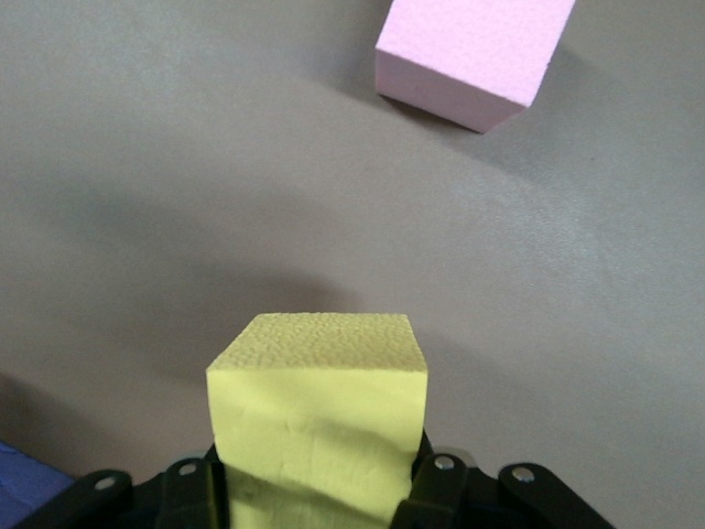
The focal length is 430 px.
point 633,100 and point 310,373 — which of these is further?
point 633,100

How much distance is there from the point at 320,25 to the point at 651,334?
0.774 feet

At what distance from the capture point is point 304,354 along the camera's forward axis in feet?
0.40

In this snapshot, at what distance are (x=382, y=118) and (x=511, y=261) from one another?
100mm

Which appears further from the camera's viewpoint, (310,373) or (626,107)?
(626,107)

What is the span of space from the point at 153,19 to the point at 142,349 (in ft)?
0.56

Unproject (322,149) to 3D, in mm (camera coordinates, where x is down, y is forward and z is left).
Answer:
(-59, 215, 17)

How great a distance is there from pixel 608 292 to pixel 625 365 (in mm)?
42

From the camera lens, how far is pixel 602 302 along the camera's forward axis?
8.88 inches

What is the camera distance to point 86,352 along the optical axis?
23.1 cm

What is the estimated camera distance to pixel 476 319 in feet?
0.75

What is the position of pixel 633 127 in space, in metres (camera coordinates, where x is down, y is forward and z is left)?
(-0.070, 0.214, -0.141)

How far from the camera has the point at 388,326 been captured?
0.15m

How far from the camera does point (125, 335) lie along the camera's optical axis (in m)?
0.23

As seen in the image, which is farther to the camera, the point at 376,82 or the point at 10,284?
the point at 10,284

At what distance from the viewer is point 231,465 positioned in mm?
116

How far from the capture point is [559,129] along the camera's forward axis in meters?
0.21
